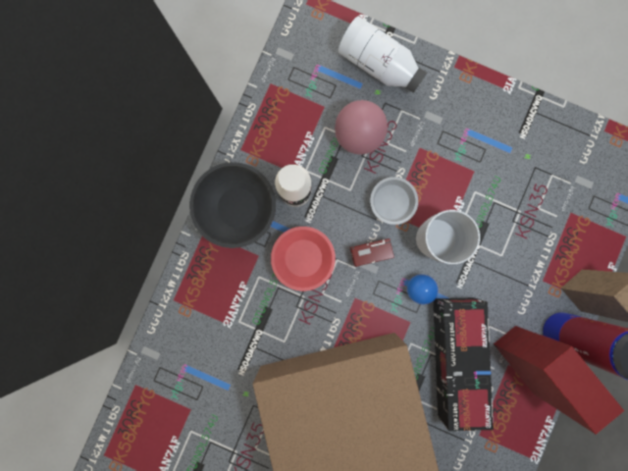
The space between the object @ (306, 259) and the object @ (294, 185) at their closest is 3.0 cm.
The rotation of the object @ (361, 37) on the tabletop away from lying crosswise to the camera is 35°.
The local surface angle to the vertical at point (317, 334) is 90°.
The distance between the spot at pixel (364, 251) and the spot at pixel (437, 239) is 10.4 cm.
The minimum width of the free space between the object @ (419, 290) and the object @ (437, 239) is 2.2 cm.
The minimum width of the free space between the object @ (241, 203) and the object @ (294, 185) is 0.5 cm.
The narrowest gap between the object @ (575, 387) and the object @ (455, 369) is 2.4 cm.
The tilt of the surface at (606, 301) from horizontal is 90°.
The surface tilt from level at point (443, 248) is 1°.
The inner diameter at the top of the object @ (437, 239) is 6.3 cm.
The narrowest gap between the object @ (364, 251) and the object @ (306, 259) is 2.3 cm.
